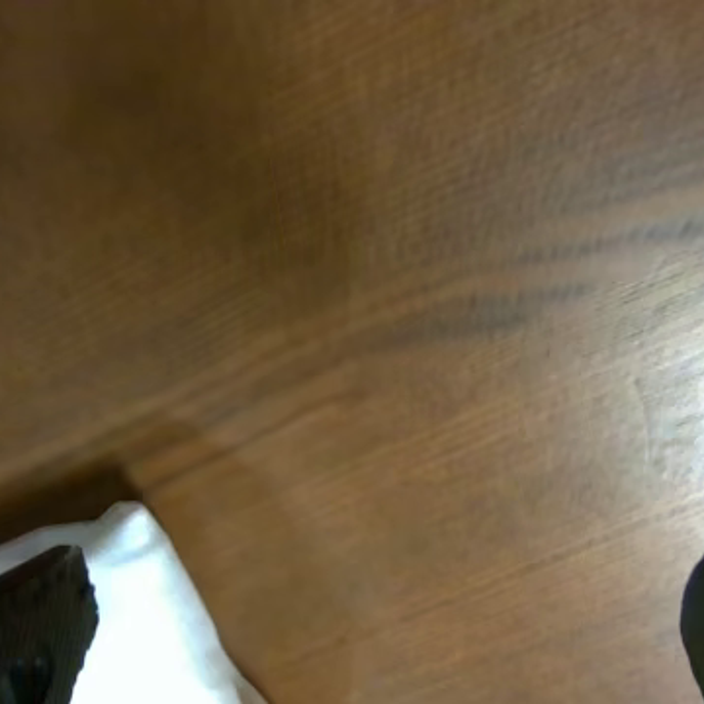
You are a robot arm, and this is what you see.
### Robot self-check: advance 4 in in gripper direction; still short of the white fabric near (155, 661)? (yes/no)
No.

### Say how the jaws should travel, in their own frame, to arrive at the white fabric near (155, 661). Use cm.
7.2 cm to the left / 9.8 cm down / 6.5 cm forward.

